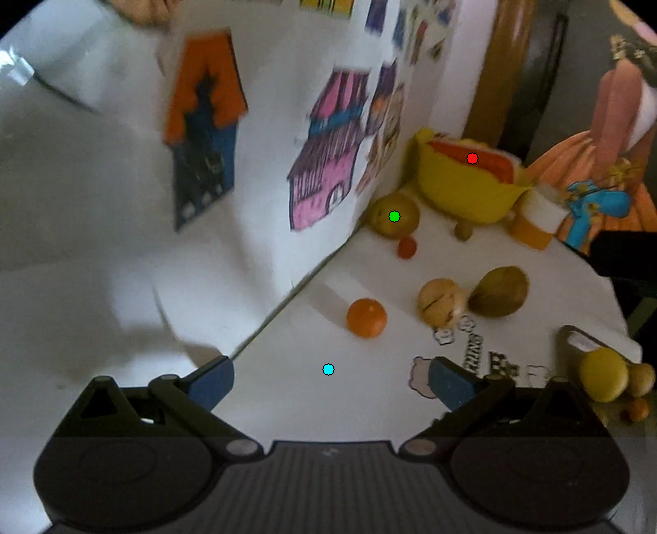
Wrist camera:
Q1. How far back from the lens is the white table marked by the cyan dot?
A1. 21.9cm

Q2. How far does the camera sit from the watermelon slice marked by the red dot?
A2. 40.2cm

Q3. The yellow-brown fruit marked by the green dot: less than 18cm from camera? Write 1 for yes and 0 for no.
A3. 0

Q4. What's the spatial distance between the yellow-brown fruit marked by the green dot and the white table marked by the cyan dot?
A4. 20.2cm

